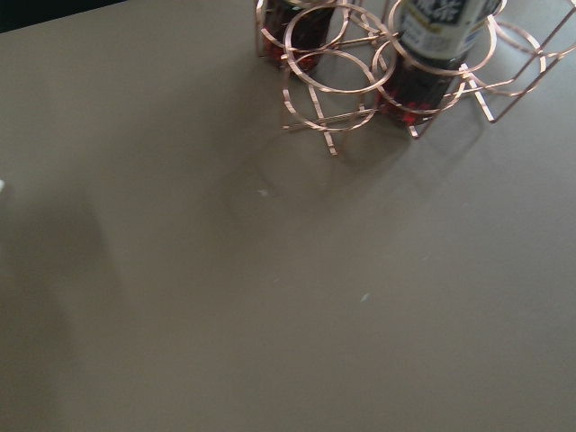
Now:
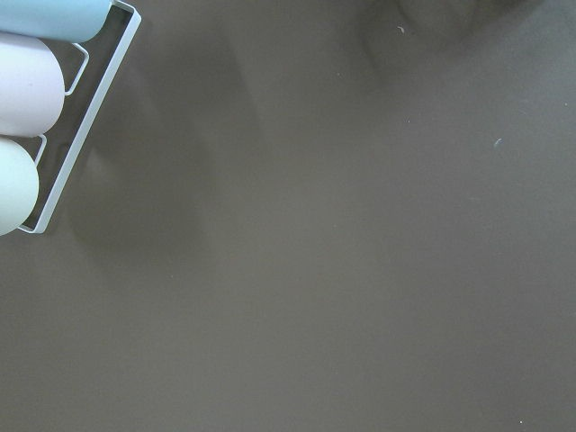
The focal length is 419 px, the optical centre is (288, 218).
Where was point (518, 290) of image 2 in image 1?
out of view
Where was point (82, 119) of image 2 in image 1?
out of view
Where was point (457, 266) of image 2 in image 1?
out of view
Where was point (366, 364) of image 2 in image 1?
out of view
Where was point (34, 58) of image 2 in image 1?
out of view
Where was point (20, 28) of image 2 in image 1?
out of view
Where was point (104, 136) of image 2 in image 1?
out of view
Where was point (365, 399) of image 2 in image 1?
out of view
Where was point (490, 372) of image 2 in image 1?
out of view
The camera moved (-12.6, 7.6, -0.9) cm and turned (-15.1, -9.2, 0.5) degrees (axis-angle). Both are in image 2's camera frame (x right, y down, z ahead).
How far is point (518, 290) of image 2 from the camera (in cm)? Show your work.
Match in image 1: out of view, so can't triangulate
Depth: about 36.9 cm
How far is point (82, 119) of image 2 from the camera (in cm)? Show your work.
Match in image 1: out of view, so can't triangulate
Depth: about 38.4 cm
